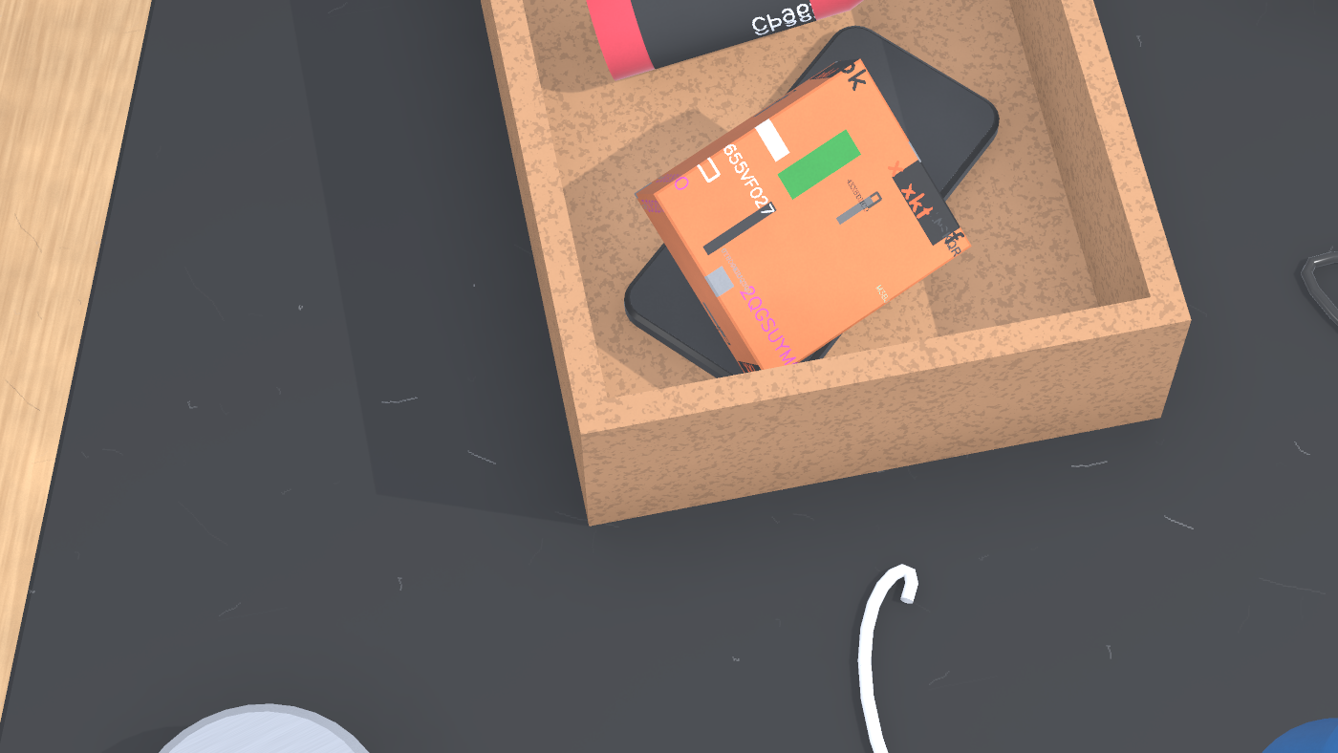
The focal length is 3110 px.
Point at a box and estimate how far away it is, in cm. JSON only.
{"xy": [804, 219], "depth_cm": 103.6}
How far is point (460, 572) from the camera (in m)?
1.046
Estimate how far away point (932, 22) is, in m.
1.134
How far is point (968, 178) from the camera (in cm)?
110.6
